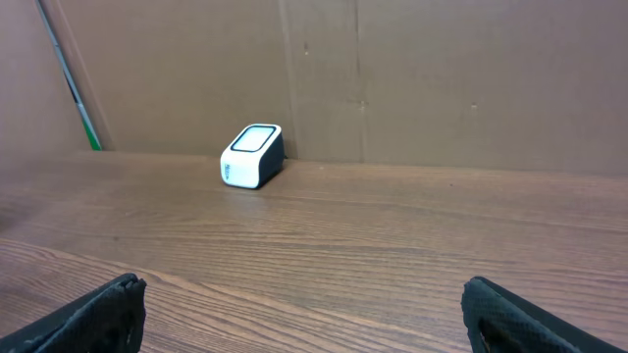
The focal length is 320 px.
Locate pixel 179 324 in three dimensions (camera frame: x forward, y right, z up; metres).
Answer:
(0.326, -0.136, -0.154)

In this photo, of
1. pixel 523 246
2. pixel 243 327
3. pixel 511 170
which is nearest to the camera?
pixel 243 327

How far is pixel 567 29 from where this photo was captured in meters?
0.45

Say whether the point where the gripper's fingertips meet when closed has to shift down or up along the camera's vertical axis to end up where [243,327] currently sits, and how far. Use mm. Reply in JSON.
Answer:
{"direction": "down", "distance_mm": 117}

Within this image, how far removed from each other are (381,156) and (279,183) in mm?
210

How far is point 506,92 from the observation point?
50.9cm

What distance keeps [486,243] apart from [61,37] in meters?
1.14

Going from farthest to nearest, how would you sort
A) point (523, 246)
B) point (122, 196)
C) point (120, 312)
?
point (122, 196), point (523, 246), point (120, 312)

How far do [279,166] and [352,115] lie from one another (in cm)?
17.8

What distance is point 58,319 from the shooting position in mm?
66

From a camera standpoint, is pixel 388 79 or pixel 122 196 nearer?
pixel 388 79

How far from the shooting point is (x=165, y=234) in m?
0.48

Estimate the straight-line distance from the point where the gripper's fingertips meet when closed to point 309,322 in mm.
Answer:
243

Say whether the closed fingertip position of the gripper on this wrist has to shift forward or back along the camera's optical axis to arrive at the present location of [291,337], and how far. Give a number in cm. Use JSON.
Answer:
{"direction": "forward", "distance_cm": 20.3}

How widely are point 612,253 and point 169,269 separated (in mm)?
522

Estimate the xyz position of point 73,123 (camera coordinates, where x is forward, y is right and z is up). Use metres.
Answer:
(0.983, -0.743, 0.162)

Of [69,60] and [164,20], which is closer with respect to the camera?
[164,20]

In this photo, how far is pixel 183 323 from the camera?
1.072 feet

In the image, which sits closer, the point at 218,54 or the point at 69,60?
the point at 218,54

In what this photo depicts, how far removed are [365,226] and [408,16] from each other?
0.35 meters

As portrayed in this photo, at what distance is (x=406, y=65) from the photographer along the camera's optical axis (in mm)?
546

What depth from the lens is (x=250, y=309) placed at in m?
0.33

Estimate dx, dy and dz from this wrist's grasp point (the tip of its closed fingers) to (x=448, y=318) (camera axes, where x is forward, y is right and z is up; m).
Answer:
(0.204, 0.130, -0.100)

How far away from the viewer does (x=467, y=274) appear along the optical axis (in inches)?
13.63

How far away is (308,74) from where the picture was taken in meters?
0.62

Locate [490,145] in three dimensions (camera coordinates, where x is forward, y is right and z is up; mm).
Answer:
(553, 313, 52)

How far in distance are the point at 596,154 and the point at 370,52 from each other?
15.69 inches
